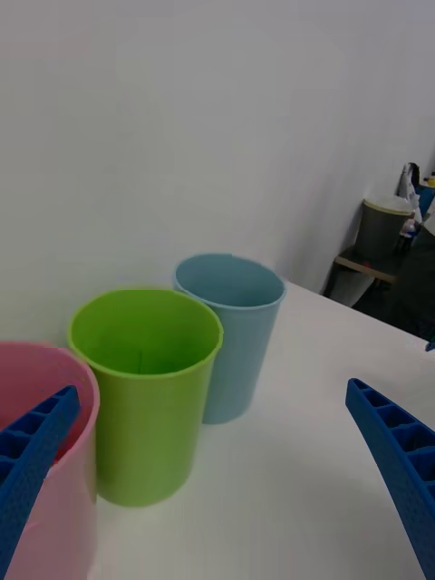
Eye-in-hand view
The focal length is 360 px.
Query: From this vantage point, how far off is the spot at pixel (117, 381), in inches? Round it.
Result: 13 in.
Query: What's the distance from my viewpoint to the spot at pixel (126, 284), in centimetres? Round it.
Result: 59 cm.
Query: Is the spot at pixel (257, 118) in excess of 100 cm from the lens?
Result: No.
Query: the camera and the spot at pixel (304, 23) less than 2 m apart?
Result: Yes.
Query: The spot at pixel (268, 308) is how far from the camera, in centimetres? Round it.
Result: 46 cm.
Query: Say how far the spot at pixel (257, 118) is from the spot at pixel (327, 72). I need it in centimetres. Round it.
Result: 29 cm.
